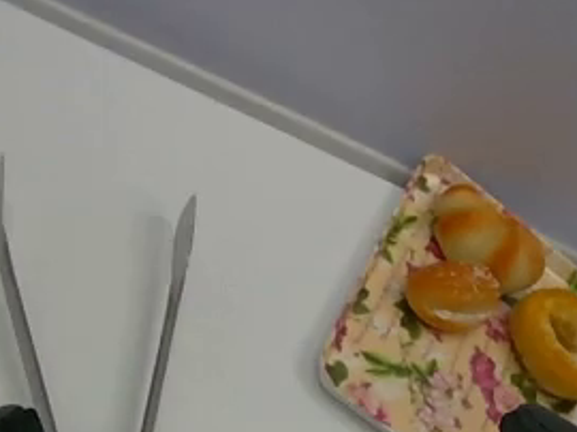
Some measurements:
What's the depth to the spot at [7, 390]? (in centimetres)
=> 45.7 centimetres
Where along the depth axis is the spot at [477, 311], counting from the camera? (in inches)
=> 24.9 inches
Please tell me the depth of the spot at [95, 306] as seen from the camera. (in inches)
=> 20.2 inches
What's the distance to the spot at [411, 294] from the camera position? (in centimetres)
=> 62.6 centimetres
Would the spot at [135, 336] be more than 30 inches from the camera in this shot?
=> No
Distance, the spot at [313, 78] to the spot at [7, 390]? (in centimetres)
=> 37.2 centimetres
